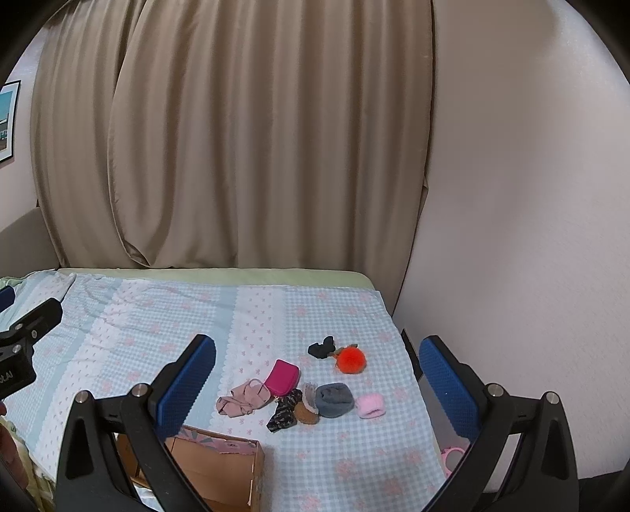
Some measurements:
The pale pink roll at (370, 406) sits 51.6cm from the camera.
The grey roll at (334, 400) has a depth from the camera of 49.7cm.
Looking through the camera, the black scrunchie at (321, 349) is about 67.5cm away.
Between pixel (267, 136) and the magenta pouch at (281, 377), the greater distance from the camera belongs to pixel (267, 136).
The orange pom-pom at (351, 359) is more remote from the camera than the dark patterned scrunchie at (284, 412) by 11.4cm.
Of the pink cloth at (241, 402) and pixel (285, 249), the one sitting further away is pixel (285, 249).
